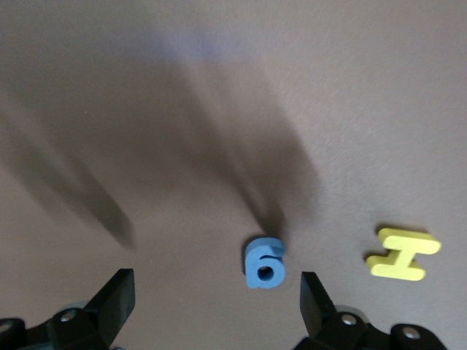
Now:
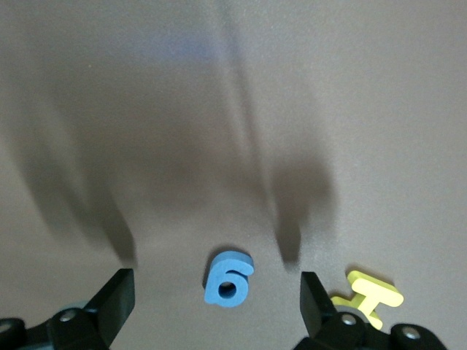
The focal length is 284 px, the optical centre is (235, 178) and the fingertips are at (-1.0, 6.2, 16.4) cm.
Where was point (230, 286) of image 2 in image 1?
[267, 269]
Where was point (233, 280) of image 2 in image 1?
[269, 263]
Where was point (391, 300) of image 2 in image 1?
[427, 248]
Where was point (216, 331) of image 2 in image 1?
[267, 309]
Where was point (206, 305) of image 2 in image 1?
[250, 289]
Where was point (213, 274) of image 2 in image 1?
[249, 262]
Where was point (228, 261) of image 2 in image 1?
[259, 248]
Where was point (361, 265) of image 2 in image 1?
[390, 222]
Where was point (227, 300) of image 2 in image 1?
[268, 281]
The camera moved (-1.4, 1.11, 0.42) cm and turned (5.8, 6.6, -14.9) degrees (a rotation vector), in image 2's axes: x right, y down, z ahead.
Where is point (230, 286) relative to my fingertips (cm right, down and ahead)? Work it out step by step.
In image 1: (267, 269)
Lens distortion: small
Corrected for the turn = (267, 269) rotated by (-5.8, -6.6, 14.9) degrees = (206, 303)
Shift in x = 206 - 230 = -24 px
Pixels from centre = 206 - 235 = -29 px
Depth = (focal length × move right - pixels from centre × move ahead) / shift = (284 × (-1.4) - (-29) × 0.42) / (-24) = (-397.6 - (-12.18)) / (-24) = -385.42 / (-24) = 16.1 cm
Right of the camera = (x - centre x) × depth / focal length = (230 - 235) × 16.1 / 284 = -0.3 cm
Down from the camera = (y - centre y) × depth / focal length = (286 - 178) × 16.1 / 284 = 6.1 cm
From the fingertips = (right, down, depth) - fingertips = (-0.3, 6.1, 16.1) - (-1.0, 6.2, 16.4) = (0.7, -0.1, -0.3) cm
Is that point where the fingertips would close? yes
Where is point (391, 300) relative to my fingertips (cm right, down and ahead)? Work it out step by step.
In image 1: (427, 248)
Lens distortion: small
Corrected for the turn = (427, 248) rotated by (-5.8, -6.6, 14.9) degrees = (362, 316)
Shift in x = 362 - 391 = -29 px
Pixels from centre = 362 - 235 = 127 px
Depth = (focal length × move right - pixels from centre × move ahead) / shift = (284 × (-1.4) - 127 × 0.42) / (-29) = (-397.6 - 53.34) / (-29) = -450.94 / (-29) = 15.5 cm
Right of the camera ≈ 8.6 cm
Down from the camera ≈ 6.8 cm
From the fingertips = (right, down, depth) - fingertips = (8.6, 6.8, 15.5) - (-1.0, 6.2, 16.4) = (9.6, 0.6, -0.9) cm
Is that point where the fingertips would close? no
